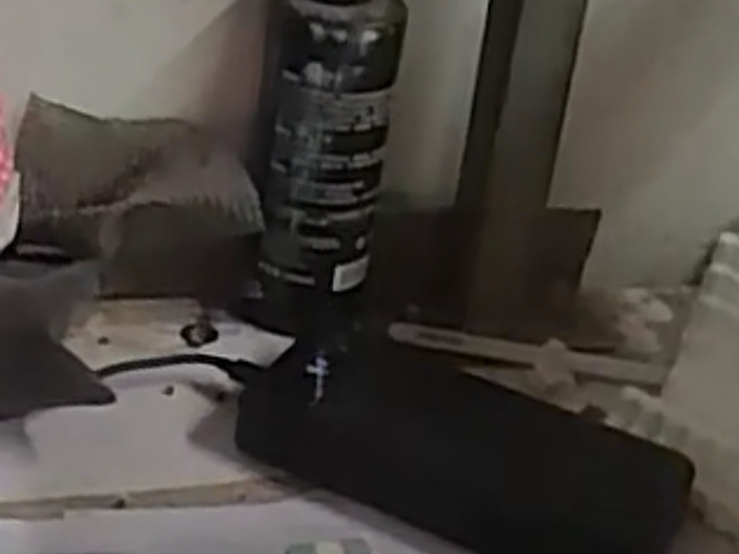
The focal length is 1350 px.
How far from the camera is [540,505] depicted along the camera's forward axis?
48.5cm

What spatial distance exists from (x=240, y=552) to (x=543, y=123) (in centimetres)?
23.5

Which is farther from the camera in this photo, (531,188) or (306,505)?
(531,188)

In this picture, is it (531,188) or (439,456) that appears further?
(531,188)

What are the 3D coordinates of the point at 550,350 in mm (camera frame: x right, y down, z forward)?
(75, 31, 585)

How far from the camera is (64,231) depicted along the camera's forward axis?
0.543m

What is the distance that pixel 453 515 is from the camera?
49.1 centimetres

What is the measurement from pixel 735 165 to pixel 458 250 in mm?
151

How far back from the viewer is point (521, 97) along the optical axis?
1.874 ft

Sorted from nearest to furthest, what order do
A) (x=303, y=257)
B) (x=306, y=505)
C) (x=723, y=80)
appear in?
1. (x=306, y=505)
2. (x=303, y=257)
3. (x=723, y=80)

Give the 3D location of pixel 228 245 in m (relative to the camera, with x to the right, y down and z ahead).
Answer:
(-0.059, -0.013, 0.568)

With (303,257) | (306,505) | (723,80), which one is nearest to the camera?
(306,505)

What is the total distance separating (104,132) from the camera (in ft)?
1.818

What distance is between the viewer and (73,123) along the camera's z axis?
552 millimetres

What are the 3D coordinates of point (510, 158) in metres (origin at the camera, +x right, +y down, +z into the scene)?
(0.060, -0.051, 0.593)

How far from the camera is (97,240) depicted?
0.551m

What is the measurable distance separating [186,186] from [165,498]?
131 millimetres

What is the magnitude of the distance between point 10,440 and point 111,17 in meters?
0.192

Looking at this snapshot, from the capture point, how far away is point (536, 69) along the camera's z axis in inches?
22.11

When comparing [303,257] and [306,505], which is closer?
[306,505]

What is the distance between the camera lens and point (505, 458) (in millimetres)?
500

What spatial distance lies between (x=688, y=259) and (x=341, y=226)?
208mm

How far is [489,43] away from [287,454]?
0.617 feet
